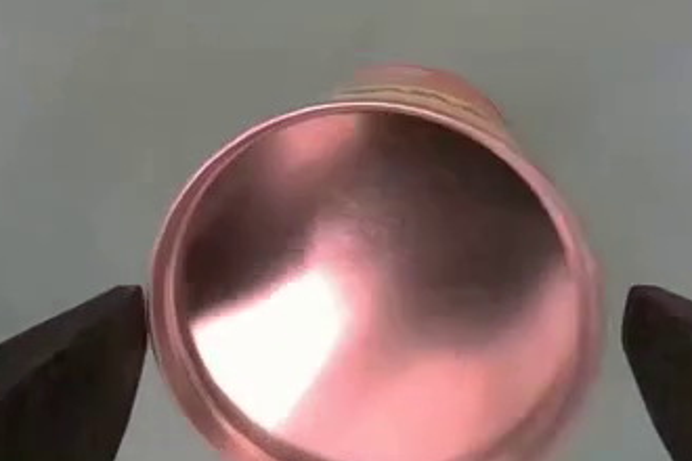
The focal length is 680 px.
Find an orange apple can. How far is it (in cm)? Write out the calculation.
Location: (376, 327)
Opposite edges: (180, 408), (569, 214)
Apparent size = √((569 − 180)² + (408 − 214)²) = 435 px
Physical size ≈ 6.4 cm
Distance = focal length × physical size / apparent size = 680 × 6.4 / 435 = 10.0 cm
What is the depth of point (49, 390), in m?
0.077
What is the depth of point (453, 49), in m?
0.176
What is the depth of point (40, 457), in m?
0.076
